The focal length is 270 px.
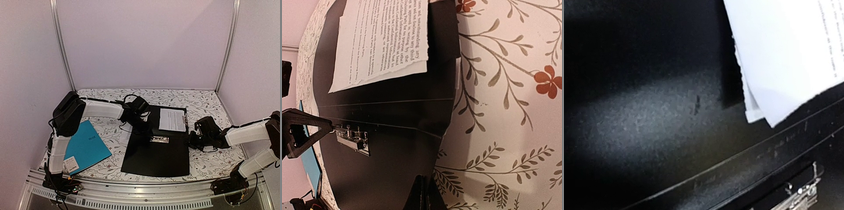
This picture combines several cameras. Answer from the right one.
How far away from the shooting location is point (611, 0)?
78 millimetres

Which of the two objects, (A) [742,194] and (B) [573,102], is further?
(A) [742,194]

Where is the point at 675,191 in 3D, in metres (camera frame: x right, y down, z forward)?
(-0.011, 0.032, 0.096)

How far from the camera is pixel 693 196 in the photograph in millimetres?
100

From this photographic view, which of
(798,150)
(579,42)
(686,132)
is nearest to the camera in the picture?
(579,42)

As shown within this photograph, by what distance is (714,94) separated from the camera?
10.2 centimetres

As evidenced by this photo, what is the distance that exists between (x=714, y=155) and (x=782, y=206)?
0.05m

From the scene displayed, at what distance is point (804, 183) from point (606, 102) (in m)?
0.11

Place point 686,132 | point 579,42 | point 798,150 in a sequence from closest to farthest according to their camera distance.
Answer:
1. point 579,42
2. point 686,132
3. point 798,150

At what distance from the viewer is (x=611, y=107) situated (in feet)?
0.27

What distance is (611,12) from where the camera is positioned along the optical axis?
7.9cm

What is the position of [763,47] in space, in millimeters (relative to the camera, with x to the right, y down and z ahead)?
(25, -24, 108)

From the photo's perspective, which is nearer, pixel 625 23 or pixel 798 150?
pixel 625 23

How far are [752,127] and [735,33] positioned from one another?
1.63 inches

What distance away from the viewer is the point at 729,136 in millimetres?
108

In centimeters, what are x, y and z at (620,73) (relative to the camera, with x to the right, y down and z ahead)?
(-2.7, -1.0, 8.2)

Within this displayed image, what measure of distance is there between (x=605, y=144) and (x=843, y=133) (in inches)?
5.62

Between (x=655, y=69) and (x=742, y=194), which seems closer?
(x=655, y=69)

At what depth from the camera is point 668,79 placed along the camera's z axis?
0.298ft

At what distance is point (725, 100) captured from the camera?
0.344ft

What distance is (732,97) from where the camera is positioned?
0.350 ft

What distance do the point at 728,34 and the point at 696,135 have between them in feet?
0.14

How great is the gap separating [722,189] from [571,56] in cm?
7.9
